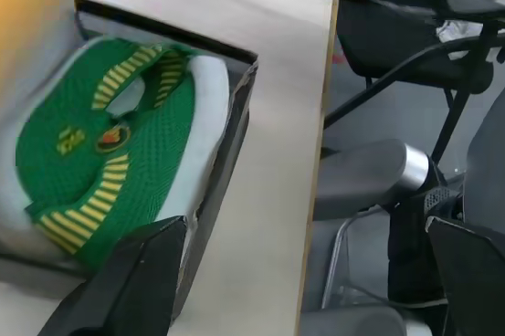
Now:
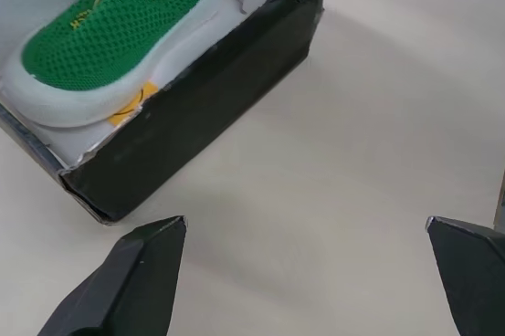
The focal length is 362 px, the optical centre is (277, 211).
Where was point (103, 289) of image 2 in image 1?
on the gripper
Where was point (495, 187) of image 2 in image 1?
[297, 225]
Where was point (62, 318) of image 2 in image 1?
on the gripper
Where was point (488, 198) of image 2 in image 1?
[292, 236]
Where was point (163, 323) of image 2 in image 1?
on the gripper
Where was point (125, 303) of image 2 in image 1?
on the gripper
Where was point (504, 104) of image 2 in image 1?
[299, 153]
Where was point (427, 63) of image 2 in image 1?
hidden
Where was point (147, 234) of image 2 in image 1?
on the gripper
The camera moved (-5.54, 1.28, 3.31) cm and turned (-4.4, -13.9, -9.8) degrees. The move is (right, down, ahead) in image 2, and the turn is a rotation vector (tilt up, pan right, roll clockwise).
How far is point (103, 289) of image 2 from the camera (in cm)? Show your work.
Match in image 1: it moves with the camera, so can't triangulate
Estimated depth ≈ 6.5 cm
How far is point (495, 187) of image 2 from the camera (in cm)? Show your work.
Match in image 1: (297, 225)
Lens distortion: small
With the camera's turn undone = (297, 225) rotated by (4.4, 13.9, 9.8) degrees = (387, 208)
Disparity in x = 387 - 495 = -108 px
Pixels from centre = 387 - 277 = 110 px
Depth = (focal length * move right - pixels from centre * move ahead) / disparity = (362 * (-5.54) - 110 * 3.31) / (-108) = (-2005.48 - 364.1) / (-108) = -2369.58 / (-108) = 21.9 cm
